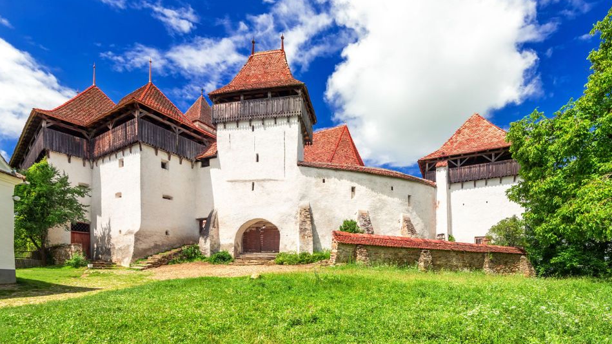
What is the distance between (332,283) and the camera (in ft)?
30.5

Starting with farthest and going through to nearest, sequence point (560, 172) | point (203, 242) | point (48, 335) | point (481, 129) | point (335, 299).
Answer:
1. point (481, 129)
2. point (203, 242)
3. point (560, 172)
4. point (335, 299)
5. point (48, 335)

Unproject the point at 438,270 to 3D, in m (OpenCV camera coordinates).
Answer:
(5.02, 3.73, 13.27)

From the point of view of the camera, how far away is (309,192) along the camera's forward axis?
1968 centimetres

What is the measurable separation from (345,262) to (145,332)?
8.30 metres

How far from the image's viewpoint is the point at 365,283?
9.13 meters

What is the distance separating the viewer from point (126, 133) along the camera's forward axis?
64.1 ft

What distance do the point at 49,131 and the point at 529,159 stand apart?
23.7m

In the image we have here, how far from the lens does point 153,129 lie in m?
20.0

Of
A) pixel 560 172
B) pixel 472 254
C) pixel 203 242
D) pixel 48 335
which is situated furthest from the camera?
pixel 203 242

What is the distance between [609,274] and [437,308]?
366 inches

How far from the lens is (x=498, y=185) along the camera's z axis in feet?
72.4

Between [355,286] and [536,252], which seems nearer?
[355,286]

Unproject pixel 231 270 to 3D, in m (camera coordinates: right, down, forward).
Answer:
(-3.23, 4.28, 15.19)

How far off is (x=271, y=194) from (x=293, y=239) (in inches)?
112

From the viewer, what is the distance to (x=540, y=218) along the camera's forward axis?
1304cm

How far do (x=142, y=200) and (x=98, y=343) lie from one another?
14752 millimetres

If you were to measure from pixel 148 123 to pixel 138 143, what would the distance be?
135 centimetres

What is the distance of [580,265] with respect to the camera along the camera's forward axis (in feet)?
41.8

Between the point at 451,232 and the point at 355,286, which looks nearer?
the point at 355,286

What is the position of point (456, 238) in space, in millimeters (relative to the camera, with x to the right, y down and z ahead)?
(9821, 4318, 22835)

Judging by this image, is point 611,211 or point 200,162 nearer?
point 611,211

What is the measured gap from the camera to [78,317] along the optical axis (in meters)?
6.48
